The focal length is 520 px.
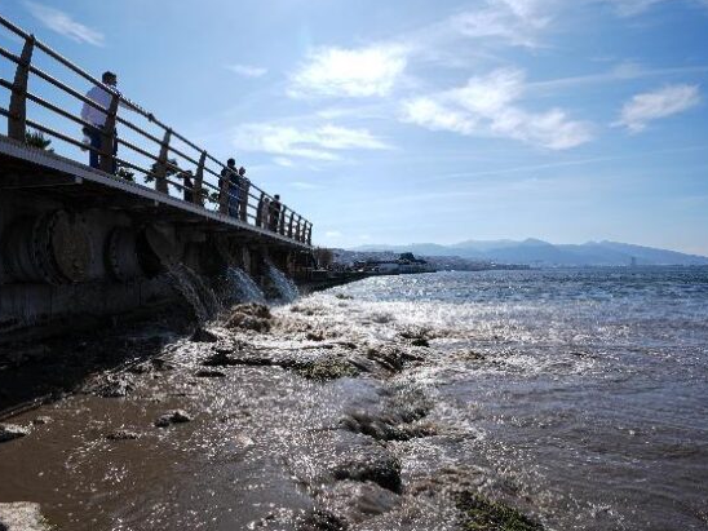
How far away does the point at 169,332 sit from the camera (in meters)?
10.5

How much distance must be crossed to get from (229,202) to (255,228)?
1467mm

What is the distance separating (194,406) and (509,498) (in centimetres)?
329

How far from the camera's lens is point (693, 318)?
63.9 feet

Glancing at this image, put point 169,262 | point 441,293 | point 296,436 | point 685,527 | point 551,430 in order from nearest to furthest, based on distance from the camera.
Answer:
1. point 685,527
2. point 296,436
3. point 551,430
4. point 169,262
5. point 441,293

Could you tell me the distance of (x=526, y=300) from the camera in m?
31.0

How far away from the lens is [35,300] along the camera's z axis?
8.41 metres

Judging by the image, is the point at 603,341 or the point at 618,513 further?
the point at 603,341

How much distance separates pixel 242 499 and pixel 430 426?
259cm

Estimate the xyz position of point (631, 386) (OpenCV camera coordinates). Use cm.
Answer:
(413, 182, 821)

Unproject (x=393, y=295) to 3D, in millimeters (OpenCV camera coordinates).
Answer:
(2489, 1931, 34328)

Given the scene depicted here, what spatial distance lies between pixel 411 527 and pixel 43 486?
8.38 ft

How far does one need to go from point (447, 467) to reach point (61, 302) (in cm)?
776

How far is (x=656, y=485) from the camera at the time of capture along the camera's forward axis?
453cm

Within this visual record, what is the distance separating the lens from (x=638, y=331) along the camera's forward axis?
15645 mm

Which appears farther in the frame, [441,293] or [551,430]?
[441,293]

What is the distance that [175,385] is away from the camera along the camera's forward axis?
641cm

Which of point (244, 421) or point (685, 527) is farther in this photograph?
point (244, 421)

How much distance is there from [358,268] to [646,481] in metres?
55.0

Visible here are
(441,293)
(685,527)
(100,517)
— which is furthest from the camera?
(441,293)

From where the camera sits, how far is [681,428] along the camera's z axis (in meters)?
6.16

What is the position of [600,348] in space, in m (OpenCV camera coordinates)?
(5.45, 1.84, 12.15)

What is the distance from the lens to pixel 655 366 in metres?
10.0
